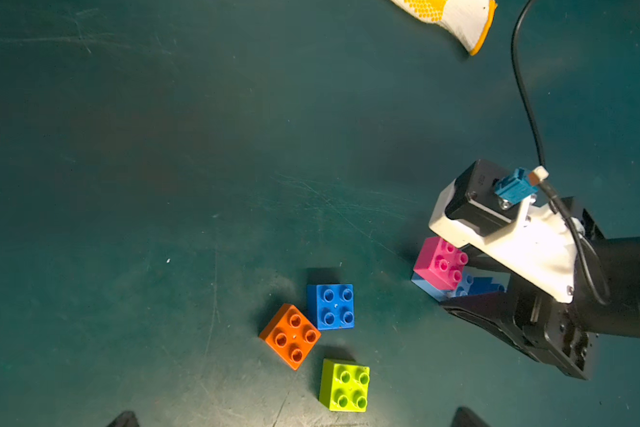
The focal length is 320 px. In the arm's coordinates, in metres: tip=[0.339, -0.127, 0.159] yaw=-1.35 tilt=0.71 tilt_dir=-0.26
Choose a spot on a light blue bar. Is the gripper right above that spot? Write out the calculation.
Light blue bar: at (433, 291)
Going straight down, the gripper lands at: (221, 329)
Gap right in the picture: about 0.182 m
Gap up in the picture: about 0.021 m
Picture right, in the arm's axes = (cos(yaw), sin(yaw)) = (cos(-1.35), sin(-1.35)) = (0.219, -0.976)
Picture up, in the arm's axes = (-sin(yaw), cos(yaw)) = (0.976, 0.219)
Move = gap right * picture right + gap up * picture up = 0.182 * (0.219, -0.976) + 0.021 * (0.976, 0.219) = (0.060, -0.173) m
New position = tip + move = (0.339, -0.127) + (0.060, -0.173) = (0.399, -0.300) m
Length of the move = sqrt(0.060^2 + (-0.173)^2) = 0.183 m
Lined up (within 0.02 m)? 0.183 >= 0.02, so no
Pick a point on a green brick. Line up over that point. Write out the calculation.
Green brick: at (345, 385)
Going straight down, the gripper lands at: (221, 329)
Gap right in the picture: about 0.089 m
Gap up in the picture: about -0.042 m
Picture right, in the arm's axes = (cos(yaw), sin(yaw)) = (cos(-1.35), sin(-1.35)) = (0.219, -0.976)
Picture up, in the arm's axes = (-sin(yaw), cos(yaw)) = (0.976, 0.219)
Move = gap right * picture right + gap up * picture up = 0.089 * (0.219, -0.976) + (-0.042) * (0.976, 0.219) = (-0.022, -0.096) m
New position = tip + move = (0.339, -0.127) + (-0.022, -0.096) = (0.317, -0.223) m
Length of the move = sqrt((-0.022)^2 + (-0.096)^2) = 0.098 m
Lined up to begin with (within 0.02 m)? 0.098 >= 0.02, so no
